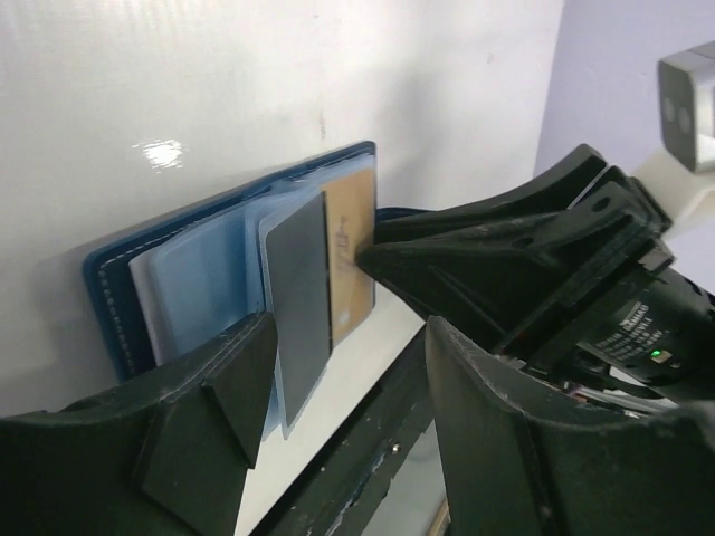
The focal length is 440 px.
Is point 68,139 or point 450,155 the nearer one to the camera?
point 68,139

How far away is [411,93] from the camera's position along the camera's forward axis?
0.255 m

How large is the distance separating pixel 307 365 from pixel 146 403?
4.92 inches

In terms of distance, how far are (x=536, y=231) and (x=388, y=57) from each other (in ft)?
0.384

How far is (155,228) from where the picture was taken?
133 mm

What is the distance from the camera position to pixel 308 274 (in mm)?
181

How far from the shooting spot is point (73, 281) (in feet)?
0.383

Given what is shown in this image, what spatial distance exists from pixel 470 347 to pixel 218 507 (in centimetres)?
6.9

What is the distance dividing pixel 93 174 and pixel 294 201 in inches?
2.66

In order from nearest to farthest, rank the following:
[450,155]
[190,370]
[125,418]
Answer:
1. [125,418]
2. [190,370]
3. [450,155]

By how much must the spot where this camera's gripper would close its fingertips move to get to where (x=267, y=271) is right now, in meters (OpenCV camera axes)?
(-0.027, -0.015, 0.003)

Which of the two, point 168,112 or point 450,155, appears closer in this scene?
point 168,112

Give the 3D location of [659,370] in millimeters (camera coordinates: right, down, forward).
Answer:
(137, 46, 196)

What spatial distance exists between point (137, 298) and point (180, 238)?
0.070 ft

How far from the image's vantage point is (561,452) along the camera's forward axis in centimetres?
4.8

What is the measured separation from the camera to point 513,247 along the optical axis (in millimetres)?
185

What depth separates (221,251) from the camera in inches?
5.78

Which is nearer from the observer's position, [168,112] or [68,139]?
[68,139]

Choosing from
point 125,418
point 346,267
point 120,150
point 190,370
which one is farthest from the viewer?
point 346,267

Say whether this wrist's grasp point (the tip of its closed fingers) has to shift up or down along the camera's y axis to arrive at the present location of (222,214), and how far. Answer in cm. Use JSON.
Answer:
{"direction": "up", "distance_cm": 3.4}

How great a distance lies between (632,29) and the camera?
1.834 ft

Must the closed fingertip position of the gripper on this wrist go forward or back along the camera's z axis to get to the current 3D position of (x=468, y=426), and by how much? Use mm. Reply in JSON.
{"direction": "back", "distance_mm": 63}

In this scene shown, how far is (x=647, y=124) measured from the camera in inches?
23.35

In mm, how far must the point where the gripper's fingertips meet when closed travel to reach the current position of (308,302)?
40

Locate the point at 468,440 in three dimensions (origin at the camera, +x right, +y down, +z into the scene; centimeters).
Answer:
(2.2, 3.4, 8.7)

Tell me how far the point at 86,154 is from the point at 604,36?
0.673 meters

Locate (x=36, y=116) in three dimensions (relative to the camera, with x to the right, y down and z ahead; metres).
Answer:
(-0.074, -0.035, 0.101)
